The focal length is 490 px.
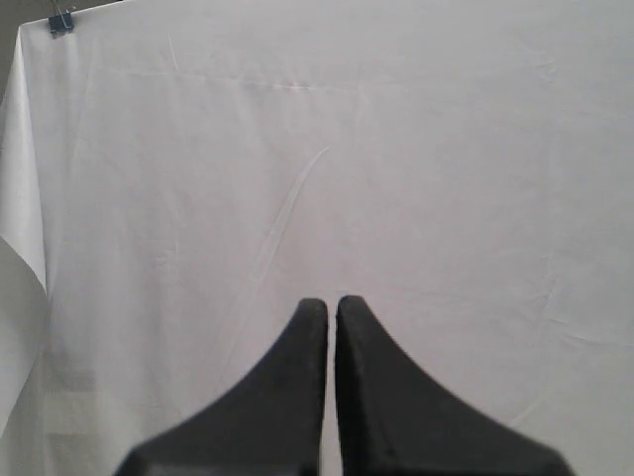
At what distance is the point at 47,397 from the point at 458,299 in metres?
0.683

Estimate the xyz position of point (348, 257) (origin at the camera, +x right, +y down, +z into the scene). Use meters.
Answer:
(0.047, 0.057, 0.723)

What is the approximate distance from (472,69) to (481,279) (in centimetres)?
29.5

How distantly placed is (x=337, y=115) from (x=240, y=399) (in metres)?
0.678

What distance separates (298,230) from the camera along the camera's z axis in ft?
2.415

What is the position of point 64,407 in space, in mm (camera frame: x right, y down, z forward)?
(-415, 310, 812)

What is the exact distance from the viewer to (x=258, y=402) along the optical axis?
7.1 cm

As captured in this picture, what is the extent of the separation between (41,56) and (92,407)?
0.585 m

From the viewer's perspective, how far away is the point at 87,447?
0.807m

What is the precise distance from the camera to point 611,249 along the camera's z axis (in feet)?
2.147

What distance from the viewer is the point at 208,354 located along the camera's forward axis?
76.9 cm

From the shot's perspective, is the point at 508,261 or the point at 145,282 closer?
the point at 508,261

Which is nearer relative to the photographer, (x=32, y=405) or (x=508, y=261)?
(x=508, y=261)

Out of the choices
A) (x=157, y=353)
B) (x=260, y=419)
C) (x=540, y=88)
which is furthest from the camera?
(x=157, y=353)

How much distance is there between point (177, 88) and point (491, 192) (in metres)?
0.501

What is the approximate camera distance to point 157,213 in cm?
77.8

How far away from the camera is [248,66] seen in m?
0.755

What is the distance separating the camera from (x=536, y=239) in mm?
674

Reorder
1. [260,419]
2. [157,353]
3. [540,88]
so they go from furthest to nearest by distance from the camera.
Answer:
[157,353], [540,88], [260,419]

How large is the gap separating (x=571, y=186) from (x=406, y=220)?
222mm

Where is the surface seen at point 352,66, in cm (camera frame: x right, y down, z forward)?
(5.3, -22.5, 72.5)

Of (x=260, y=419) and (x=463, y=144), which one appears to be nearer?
(x=260, y=419)

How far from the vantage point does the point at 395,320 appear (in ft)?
2.330
